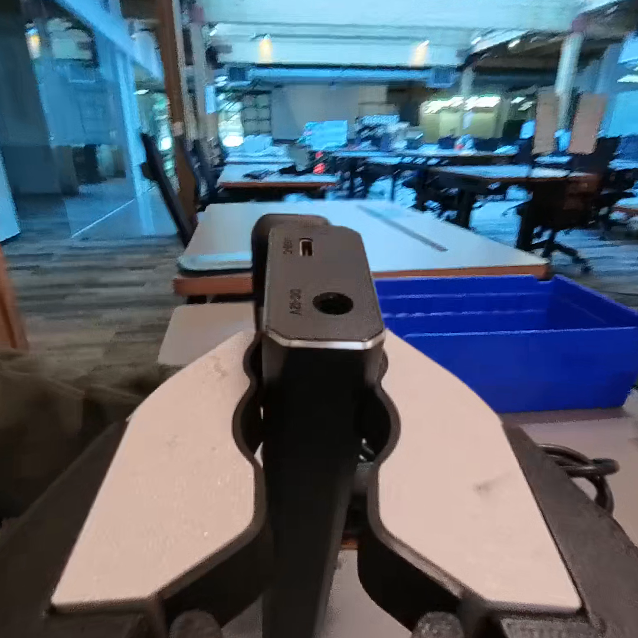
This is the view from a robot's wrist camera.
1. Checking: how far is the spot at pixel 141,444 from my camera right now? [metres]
Maybe 0.086 m.
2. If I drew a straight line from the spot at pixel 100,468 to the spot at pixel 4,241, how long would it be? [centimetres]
Straight line: 585.9 cm.
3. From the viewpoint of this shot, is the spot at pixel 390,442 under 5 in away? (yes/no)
Yes
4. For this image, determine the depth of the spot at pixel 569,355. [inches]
Estimated at 19.4 in.
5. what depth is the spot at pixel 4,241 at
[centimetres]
494.6 cm from the camera.
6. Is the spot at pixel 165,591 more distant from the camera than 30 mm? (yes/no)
Yes
